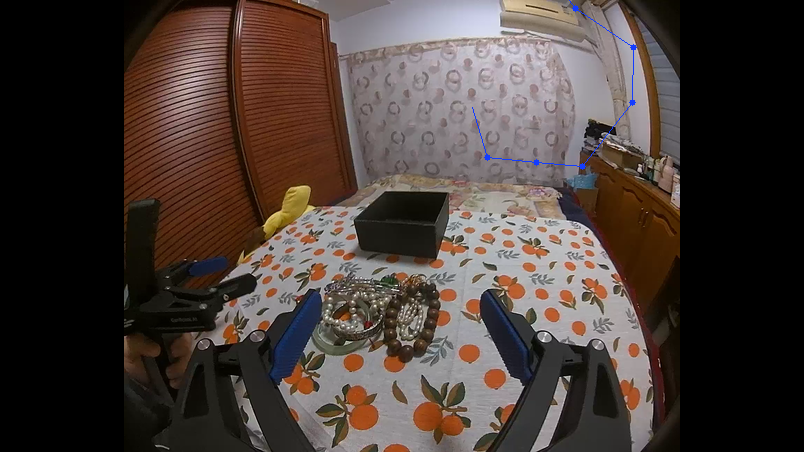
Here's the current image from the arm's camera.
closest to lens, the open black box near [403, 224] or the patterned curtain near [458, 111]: the open black box
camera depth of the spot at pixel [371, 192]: 133.6 centimetres
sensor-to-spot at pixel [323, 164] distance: 119.7 centimetres
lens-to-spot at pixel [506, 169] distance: 188.9 centimetres
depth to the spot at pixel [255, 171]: 75.4 centimetres
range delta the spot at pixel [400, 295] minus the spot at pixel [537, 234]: -8.7 centimetres
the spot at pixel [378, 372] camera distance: 17.3 centimetres
